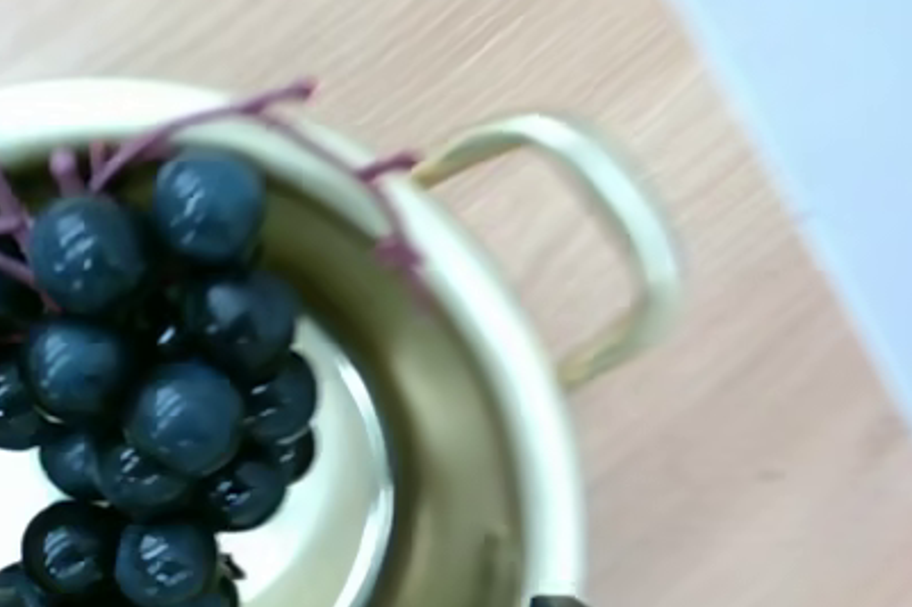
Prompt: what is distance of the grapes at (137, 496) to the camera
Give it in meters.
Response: Roughly 0.160 meters.

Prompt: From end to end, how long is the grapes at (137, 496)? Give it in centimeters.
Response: Roughly 1.6 centimeters.

